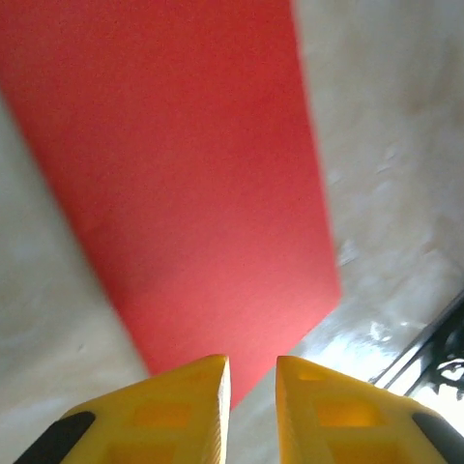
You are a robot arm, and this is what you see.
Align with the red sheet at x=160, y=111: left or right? left
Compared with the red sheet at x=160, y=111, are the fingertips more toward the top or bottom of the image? bottom
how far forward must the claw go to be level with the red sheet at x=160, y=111 4.3 centimetres
